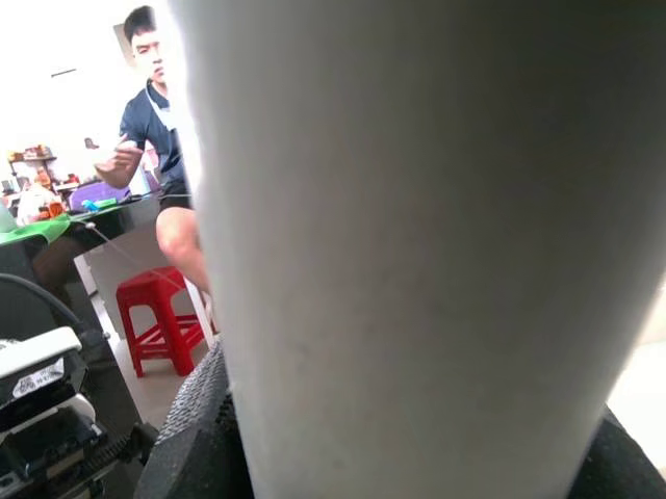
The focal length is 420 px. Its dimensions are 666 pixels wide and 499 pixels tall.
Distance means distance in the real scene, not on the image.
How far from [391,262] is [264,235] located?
15 mm

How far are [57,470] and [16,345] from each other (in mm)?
66

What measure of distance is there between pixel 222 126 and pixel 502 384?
0.149 feet

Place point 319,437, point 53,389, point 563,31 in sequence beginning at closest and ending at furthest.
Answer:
point 563,31, point 319,437, point 53,389

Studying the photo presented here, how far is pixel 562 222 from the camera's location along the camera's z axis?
0.144ft

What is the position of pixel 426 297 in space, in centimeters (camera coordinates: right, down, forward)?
(1.0, 0.6, 4.7)

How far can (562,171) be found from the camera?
0.137 feet

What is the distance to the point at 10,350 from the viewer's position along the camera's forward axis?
0.204m

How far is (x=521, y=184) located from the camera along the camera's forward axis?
4.2cm

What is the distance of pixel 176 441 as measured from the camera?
0.204ft

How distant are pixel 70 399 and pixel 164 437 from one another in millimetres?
198

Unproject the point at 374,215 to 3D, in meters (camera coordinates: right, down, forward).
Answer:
(0.004, -0.003, 0.045)

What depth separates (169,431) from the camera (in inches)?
2.52

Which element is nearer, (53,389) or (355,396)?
(355,396)

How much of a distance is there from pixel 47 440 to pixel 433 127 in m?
0.255

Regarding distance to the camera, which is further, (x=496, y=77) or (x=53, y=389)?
(x=53, y=389)

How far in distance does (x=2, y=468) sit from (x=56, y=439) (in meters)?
0.023

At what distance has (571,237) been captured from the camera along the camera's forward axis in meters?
0.045

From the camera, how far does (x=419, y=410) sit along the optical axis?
0.054 meters

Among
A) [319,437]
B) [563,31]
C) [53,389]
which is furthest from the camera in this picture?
[53,389]

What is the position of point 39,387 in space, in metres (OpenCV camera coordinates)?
(-0.142, 0.069, 0.201)

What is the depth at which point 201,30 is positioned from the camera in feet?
0.145

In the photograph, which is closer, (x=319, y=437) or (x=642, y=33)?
(x=642, y=33)
